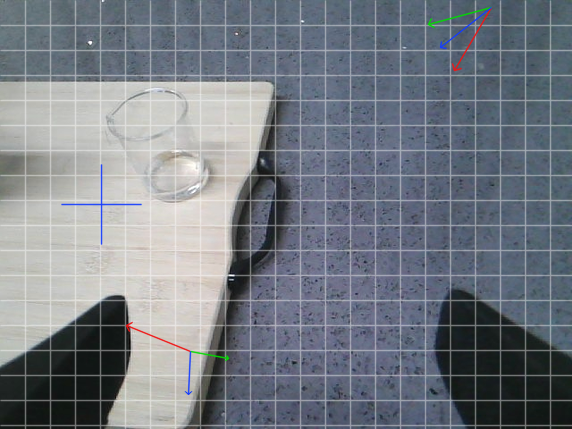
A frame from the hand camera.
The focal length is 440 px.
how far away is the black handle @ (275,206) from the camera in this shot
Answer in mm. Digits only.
298

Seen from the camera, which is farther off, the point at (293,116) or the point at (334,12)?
point at (334,12)

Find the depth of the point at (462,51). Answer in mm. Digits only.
411

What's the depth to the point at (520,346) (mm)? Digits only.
85

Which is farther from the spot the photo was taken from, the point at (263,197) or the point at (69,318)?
point at (263,197)

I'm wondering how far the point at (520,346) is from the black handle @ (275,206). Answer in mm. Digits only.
221

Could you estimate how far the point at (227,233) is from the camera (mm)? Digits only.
279

